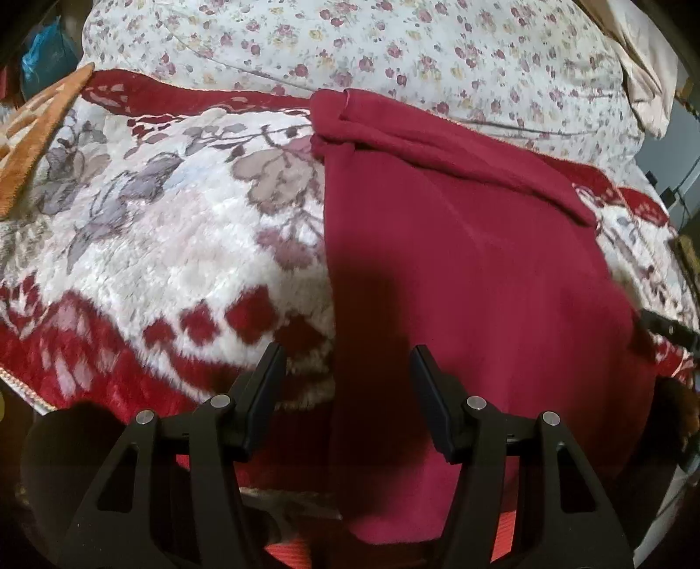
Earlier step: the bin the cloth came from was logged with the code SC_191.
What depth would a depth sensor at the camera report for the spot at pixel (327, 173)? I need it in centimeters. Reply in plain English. The depth is 18.5 cm.
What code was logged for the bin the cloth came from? SC_191
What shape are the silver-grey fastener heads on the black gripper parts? Round
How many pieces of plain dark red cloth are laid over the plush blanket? One
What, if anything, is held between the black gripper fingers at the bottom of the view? Nothing is held
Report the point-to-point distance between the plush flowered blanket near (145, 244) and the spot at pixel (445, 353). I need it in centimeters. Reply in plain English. 20.5 cm or so.
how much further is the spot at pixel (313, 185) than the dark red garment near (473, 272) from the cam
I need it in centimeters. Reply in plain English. Roughly 3.9 cm farther from the camera.
